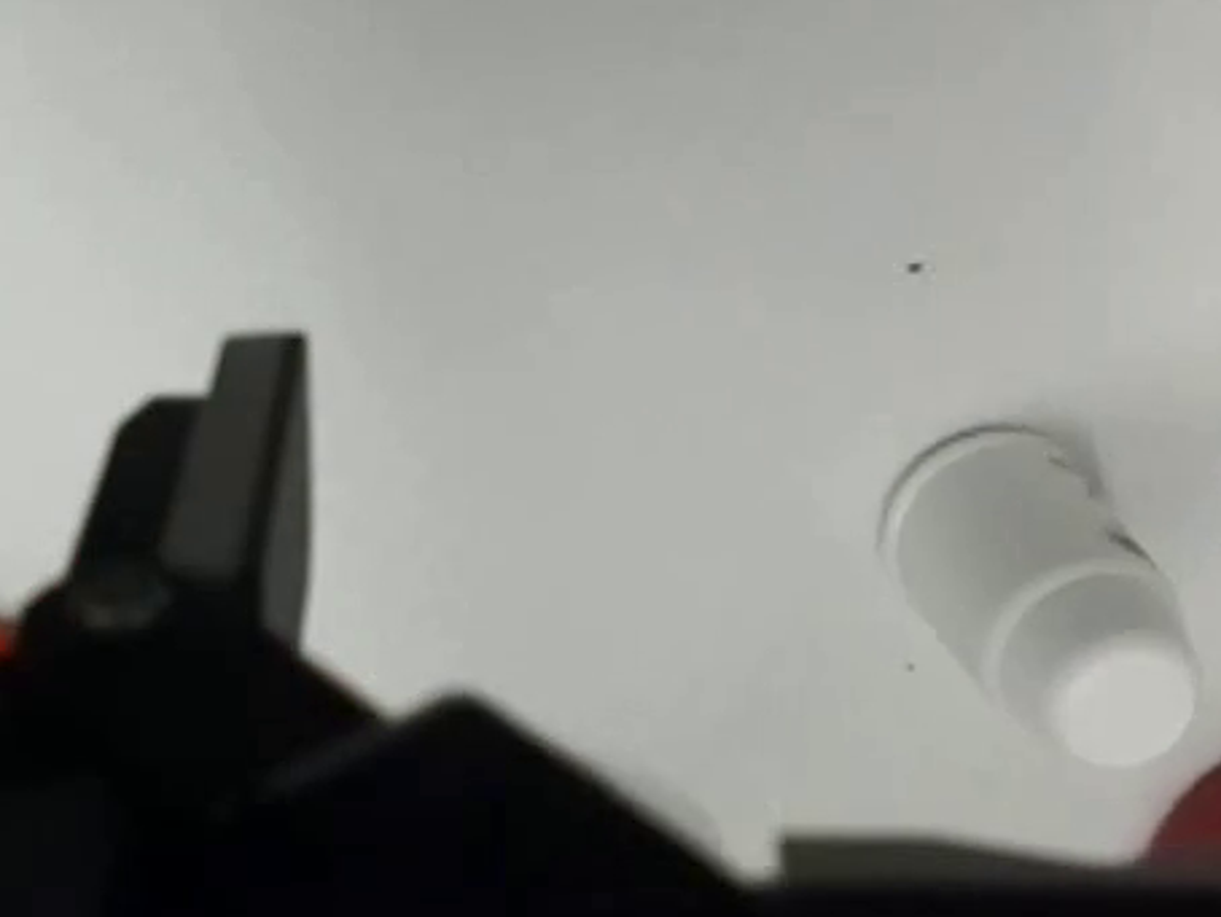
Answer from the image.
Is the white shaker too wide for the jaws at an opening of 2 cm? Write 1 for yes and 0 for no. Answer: 1
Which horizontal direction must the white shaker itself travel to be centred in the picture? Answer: Left
